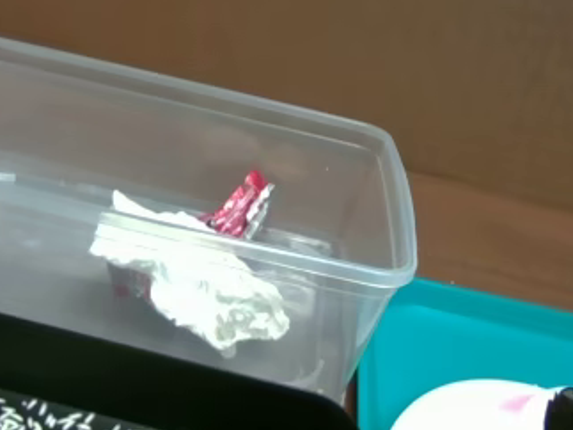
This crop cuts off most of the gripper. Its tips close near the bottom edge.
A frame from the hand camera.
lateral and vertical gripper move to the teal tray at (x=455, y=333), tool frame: 12.4 cm to the right and 17.8 cm down
